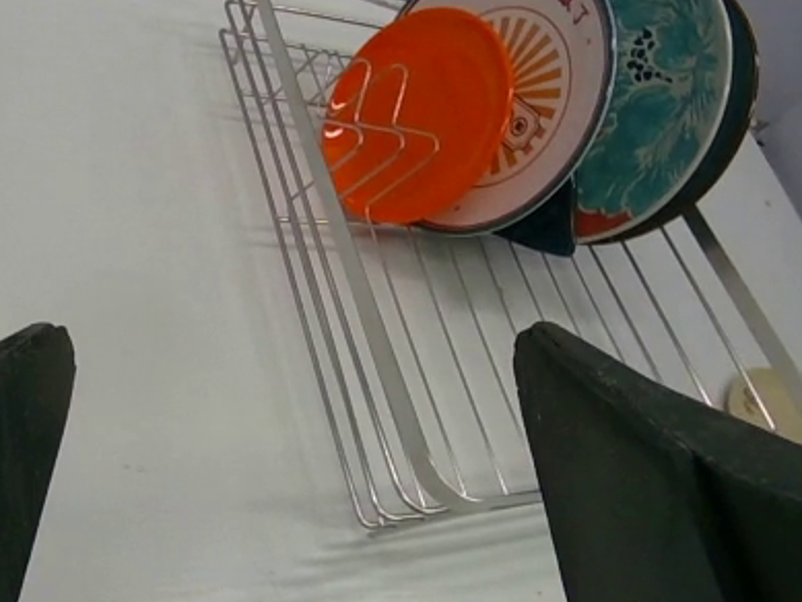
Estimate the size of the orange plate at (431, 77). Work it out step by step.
Actual size ≈ 14.7 cm
Edge pixels: (382, 222), (453, 9)
Apparent size = sqrt((453 - 382)^2 + (222 - 9)^2) = 225 px
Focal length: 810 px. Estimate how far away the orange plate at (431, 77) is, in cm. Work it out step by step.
Distance from the camera = focal length * actual size / apparent size = 810 * 14.7 / 225 = 52.9 cm
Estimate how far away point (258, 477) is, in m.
0.427
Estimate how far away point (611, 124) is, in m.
0.555
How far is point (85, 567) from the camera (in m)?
0.364
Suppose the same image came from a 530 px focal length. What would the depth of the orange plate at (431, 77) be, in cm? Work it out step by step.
Distance from the camera = focal length * actual size / apparent size = 530 * 14.7 / 225 = 34.6 cm
